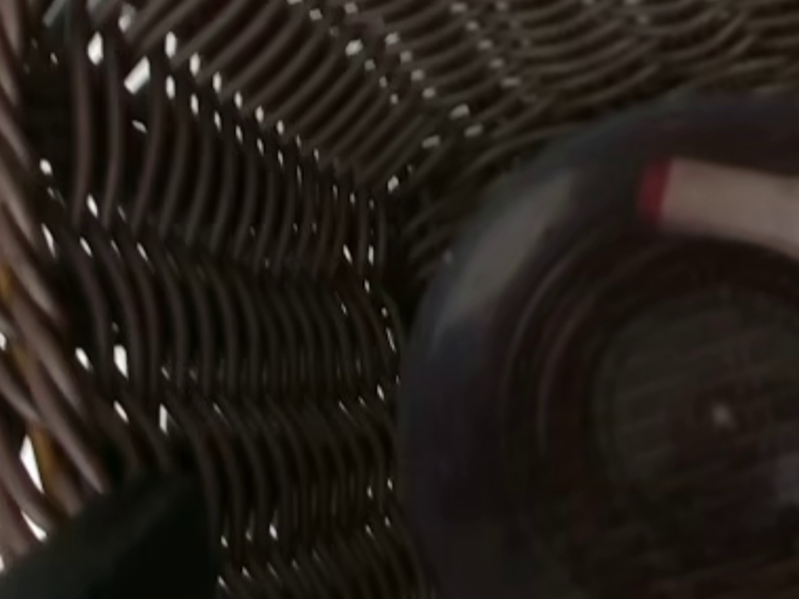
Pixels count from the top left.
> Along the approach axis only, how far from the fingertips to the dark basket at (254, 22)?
9.5 centimetres.
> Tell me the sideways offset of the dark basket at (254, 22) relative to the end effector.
5.4 centimetres left.
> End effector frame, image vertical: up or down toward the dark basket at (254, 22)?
Up.
